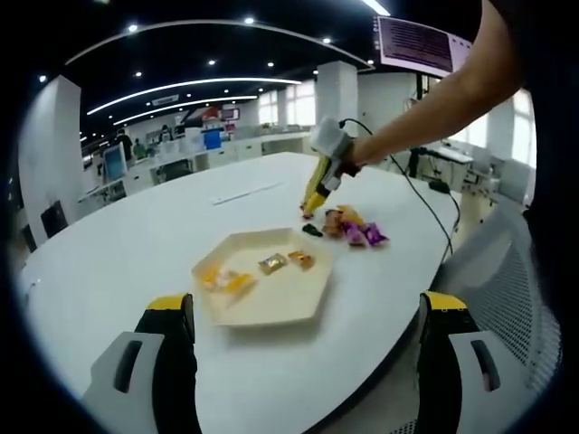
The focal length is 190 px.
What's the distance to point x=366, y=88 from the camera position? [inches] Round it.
170 in.

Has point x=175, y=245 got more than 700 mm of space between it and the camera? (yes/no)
No.

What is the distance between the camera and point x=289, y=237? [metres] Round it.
0.36 m.

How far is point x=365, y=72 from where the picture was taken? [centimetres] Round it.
414 cm.

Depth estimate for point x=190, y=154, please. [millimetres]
2066 mm.

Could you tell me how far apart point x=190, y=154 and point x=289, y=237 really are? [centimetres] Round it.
236 cm.

